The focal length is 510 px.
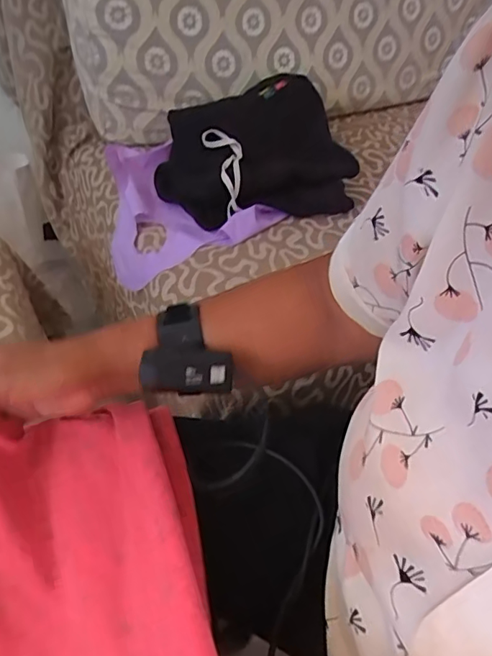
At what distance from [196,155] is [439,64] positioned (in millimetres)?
592

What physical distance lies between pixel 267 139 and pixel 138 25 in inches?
9.69

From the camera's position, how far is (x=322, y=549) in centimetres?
41.3

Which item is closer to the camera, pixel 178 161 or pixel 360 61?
pixel 178 161

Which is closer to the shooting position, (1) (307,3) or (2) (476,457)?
(2) (476,457)

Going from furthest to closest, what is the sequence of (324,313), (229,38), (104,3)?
(229,38) → (104,3) → (324,313)

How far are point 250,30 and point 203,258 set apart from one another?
405 millimetres

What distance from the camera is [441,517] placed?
25.6cm

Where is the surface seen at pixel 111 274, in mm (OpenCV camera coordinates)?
(-226, -90, 863)

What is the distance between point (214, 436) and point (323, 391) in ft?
0.697

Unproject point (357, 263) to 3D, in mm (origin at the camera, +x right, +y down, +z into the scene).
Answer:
(77, -45, 357)

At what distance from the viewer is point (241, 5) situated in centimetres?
80.8

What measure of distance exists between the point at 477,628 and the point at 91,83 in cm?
84.3

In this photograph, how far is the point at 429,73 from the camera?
1.009 m

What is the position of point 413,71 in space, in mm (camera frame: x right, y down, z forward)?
(323, -495, 991)

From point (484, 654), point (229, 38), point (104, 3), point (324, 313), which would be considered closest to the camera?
point (484, 654)

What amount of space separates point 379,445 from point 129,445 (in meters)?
0.213

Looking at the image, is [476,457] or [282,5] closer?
[476,457]

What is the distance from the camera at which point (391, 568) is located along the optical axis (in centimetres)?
28.5

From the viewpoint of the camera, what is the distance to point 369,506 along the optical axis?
0.963ft

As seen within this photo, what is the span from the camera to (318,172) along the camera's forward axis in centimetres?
76.3

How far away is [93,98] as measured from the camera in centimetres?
82.2

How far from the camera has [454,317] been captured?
27.5 centimetres
